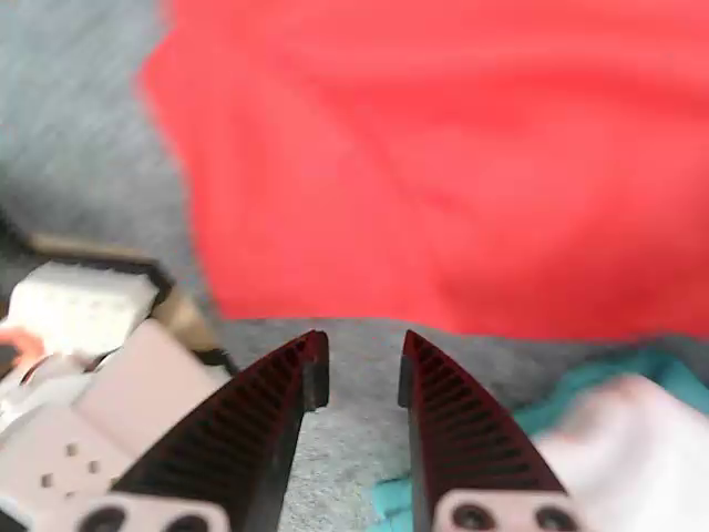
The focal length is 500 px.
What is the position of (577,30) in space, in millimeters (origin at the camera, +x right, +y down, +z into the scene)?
(58, -65, 138)

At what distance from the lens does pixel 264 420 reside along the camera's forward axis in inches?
3.87

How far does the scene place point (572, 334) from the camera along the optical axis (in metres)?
0.189

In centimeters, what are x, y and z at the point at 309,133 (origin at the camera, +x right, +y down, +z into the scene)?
(-1.9, -4.5, 16.7)

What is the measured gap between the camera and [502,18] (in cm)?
13.9

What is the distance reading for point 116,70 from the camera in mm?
168

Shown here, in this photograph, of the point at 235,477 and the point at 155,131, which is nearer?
the point at 235,477

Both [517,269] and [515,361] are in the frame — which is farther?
[515,361]

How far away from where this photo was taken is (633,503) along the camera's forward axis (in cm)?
13.7

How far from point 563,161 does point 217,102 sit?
0.114 metres

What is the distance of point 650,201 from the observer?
15.8cm

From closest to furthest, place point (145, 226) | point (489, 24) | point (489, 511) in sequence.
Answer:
1. point (489, 511)
2. point (489, 24)
3. point (145, 226)

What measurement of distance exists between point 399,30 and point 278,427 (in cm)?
11.4

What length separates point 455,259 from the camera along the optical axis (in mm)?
182

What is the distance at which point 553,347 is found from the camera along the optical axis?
0.194 metres

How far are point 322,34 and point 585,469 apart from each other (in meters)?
0.147

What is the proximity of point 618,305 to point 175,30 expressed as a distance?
0.575 ft

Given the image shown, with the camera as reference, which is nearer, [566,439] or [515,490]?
[515,490]

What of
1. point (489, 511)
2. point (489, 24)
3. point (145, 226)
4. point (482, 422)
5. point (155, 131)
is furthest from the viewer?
point (145, 226)

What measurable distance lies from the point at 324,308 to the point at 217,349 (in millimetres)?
61

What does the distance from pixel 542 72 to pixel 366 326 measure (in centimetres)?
11.3

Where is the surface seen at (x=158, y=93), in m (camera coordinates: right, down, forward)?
(-0.070, -0.059, 0.170)

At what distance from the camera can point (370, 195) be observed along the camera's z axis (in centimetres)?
17.5
